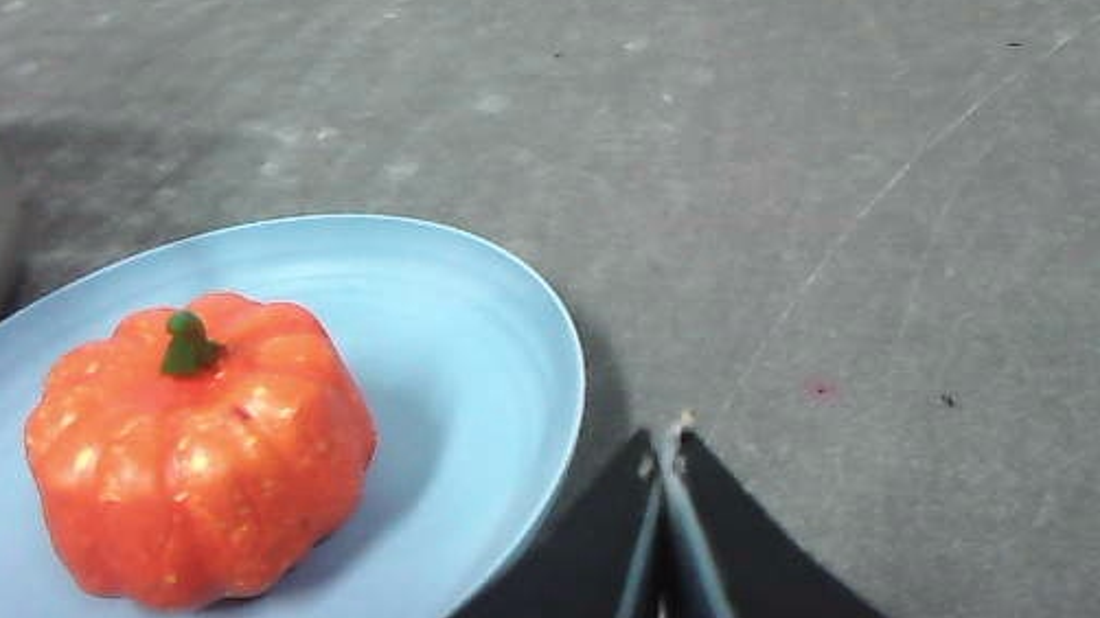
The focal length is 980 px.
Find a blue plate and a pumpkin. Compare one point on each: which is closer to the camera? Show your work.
Blue plate: pixel (483, 378), depth ≈ 30.8 cm
Pumpkin: pixel (200, 448), depth ≈ 22.3 cm
Compare the depths: 22.3 < 30.8
Closer: pumpkin
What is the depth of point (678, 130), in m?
0.433
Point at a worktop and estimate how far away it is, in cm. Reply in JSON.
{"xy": [998, 180], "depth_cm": 38.1}
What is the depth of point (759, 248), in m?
0.359
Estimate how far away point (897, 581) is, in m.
0.245
